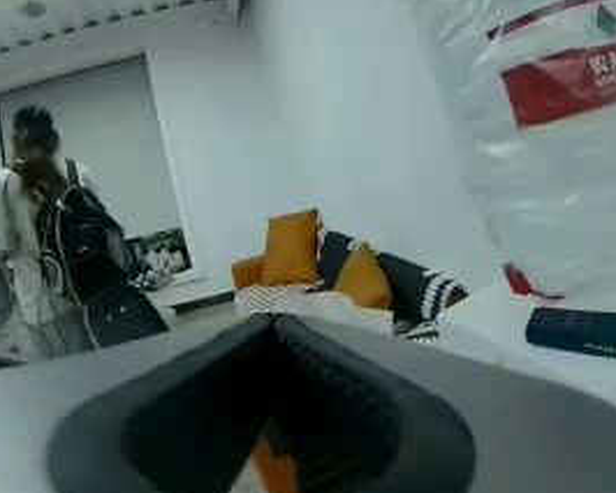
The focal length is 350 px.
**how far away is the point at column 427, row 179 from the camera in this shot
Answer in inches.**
The depth is 40.2 inches.

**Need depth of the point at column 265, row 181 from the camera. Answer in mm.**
3029 millimetres from the camera.

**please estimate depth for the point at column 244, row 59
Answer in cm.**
The camera is 283.7 centimetres from the point at column 244, row 59.

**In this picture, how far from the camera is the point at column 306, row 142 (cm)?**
Close to 219.6 centimetres.

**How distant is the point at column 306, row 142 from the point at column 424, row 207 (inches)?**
Somewhere around 50.8 inches.

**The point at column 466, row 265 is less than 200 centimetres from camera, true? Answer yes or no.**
yes

